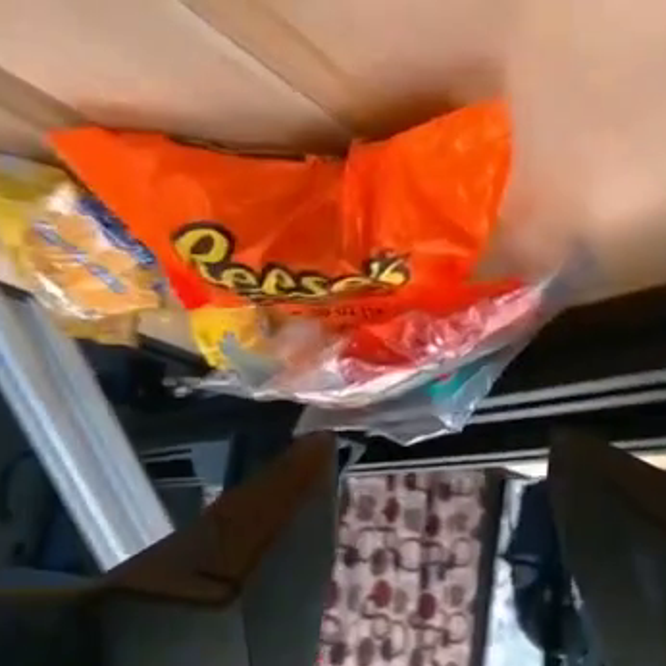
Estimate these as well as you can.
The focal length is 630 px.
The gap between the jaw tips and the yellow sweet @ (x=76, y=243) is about 8.4 cm.
